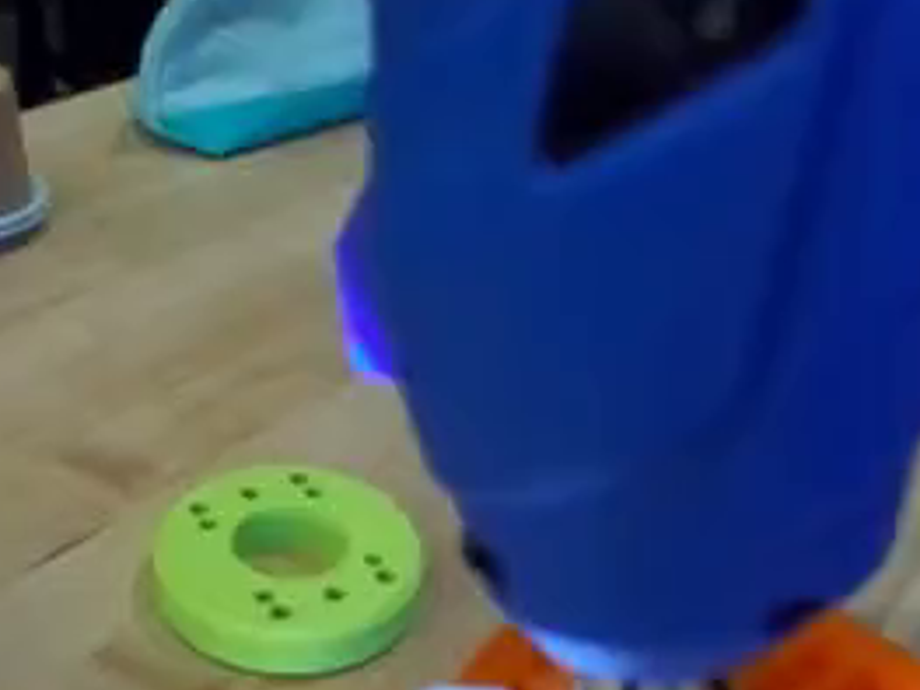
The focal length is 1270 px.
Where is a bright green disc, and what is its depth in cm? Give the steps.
Location: (288, 555)
Endpoints: (152, 570), (421, 570)
Apparent span = 421 - 152 = 269 px
Physical span ~ 8.6 cm
Distance = focal length * physical span / apparent span = 1270 * 8.6 / 269 = 40.6 cm
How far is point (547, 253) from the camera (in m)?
0.102
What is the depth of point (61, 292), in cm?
56.8
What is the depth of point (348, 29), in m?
0.723
